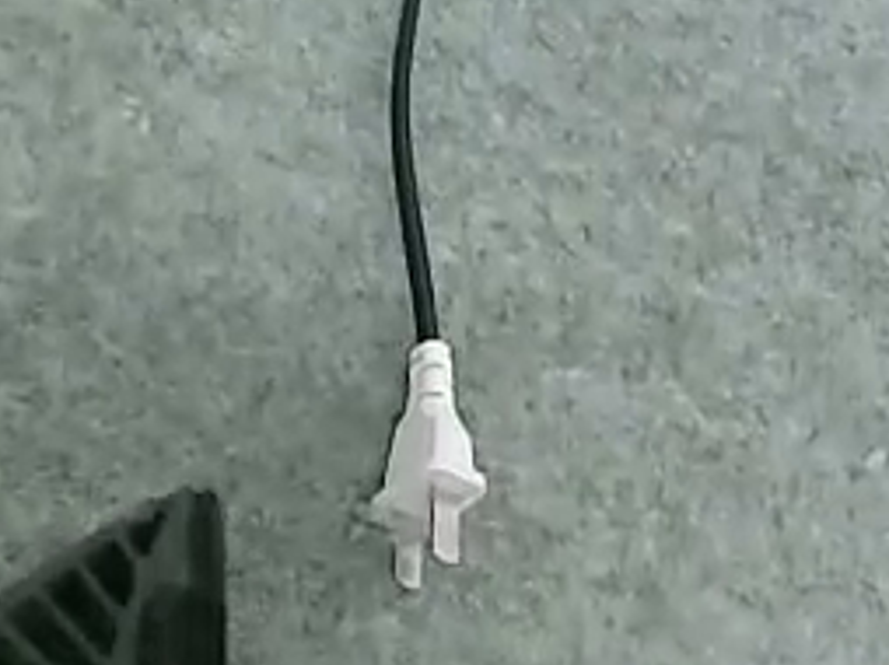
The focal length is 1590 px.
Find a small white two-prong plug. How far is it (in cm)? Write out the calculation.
Position in the image: (432, 481)
Edge pixels: (391, 457), (483, 481)
Apparent size = √((483 - 391)² + (481 - 457)²) = 95 px
Real size ≈ 1.9 cm
Depth = focal length · real size / apparent size = 1590 · 1.9 / 95 = 31.8 cm
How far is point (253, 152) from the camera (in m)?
0.334
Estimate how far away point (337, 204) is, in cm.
34.2
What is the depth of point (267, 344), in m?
0.320
